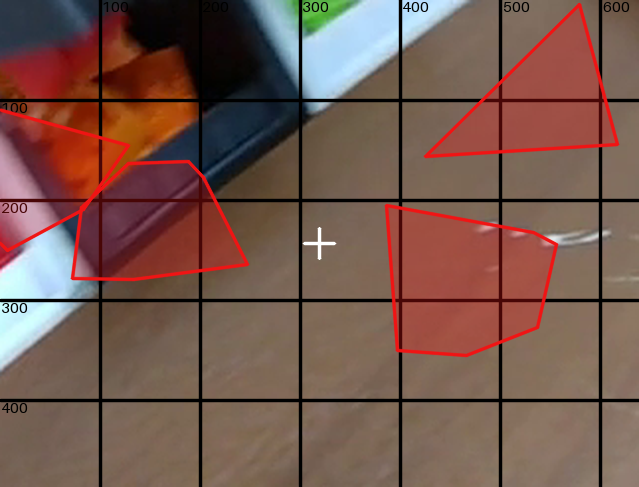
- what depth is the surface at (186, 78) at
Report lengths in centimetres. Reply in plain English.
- Its depth is about 38.5 cm.
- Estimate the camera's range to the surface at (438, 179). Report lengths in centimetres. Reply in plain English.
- Looks like 37.3 cm.
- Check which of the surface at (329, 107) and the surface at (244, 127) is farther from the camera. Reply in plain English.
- That would be the surface at (329, 107).
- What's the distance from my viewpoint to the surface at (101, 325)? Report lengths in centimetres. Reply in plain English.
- The surface at (101, 325) sits about 33.3 cm away.
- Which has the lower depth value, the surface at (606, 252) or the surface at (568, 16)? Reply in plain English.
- The surface at (606, 252) is nearer the lens.
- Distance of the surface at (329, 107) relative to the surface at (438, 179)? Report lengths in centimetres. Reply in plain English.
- Best guess: 6.7 cm.
